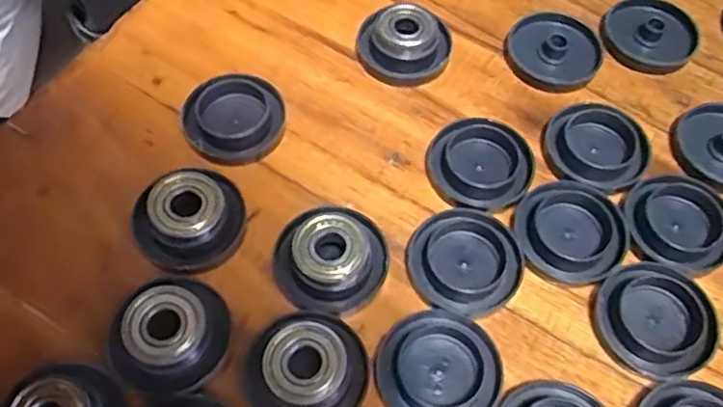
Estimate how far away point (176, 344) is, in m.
0.172
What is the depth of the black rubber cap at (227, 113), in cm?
22.1
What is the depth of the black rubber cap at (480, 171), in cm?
21.4
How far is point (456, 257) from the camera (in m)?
0.195
